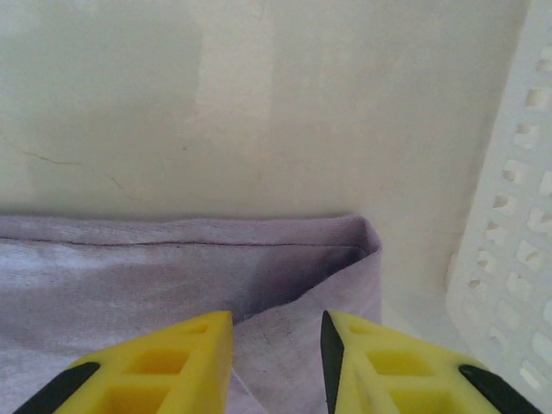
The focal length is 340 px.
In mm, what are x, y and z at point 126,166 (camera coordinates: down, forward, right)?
(-10, 83, -36)

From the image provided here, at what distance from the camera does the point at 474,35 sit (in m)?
0.105

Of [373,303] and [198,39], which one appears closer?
[198,39]

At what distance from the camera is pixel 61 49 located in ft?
0.230

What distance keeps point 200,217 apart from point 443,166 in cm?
8.7

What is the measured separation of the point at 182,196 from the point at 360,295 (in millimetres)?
67

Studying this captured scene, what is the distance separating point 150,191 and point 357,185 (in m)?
0.063

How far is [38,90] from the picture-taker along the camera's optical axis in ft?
0.234

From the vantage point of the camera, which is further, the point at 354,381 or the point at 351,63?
the point at 351,63

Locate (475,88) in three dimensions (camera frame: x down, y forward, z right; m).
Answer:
(-0.040, 0.112, 0.067)

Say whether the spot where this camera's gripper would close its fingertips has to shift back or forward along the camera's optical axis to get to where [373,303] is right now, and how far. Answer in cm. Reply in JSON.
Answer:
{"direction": "forward", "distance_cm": 2.4}

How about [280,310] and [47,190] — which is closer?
[47,190]

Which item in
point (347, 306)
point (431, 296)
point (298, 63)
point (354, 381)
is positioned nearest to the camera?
point (354, 381)

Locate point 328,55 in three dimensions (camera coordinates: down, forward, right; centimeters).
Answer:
(-4.1, 9.1, 1.4)

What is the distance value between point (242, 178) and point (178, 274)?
34 millimetres

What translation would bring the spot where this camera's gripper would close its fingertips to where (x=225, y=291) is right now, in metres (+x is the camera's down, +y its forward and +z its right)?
(-0.007, 0.013, -0.017)

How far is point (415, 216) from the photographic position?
0.124 meters

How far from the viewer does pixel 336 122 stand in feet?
0.325

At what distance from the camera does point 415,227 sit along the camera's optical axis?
126 mm

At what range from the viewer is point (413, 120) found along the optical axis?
4.26 inches

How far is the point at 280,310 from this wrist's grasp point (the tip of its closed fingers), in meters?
0.011

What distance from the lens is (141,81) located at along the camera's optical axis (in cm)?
7.7

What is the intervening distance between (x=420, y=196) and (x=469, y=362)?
0.222 ft

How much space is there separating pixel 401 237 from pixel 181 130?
8.7 cm

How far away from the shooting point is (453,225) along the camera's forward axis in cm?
13.3

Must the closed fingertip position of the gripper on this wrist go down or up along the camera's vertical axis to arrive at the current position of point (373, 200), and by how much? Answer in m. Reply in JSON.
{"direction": "up", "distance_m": 0.036}

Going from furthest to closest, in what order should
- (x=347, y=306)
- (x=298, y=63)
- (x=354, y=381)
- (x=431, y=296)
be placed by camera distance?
1. (x=431, y=296)
2. (x=347, y=306)
3. (x=298, y=63)
4. (x=354, y=381)
